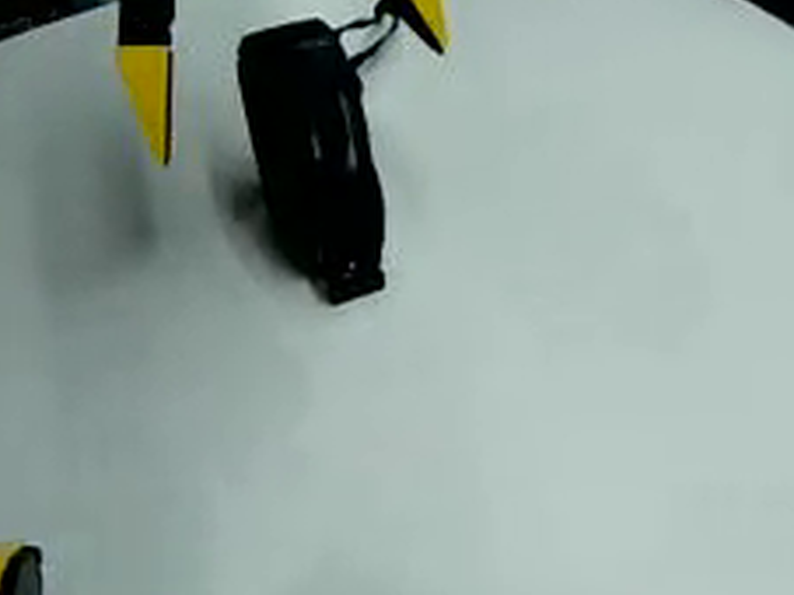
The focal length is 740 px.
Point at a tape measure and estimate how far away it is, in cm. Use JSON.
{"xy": [320, 148], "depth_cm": 27.4}
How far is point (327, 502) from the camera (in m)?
0.22
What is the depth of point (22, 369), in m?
0.27
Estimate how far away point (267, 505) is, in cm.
22.2
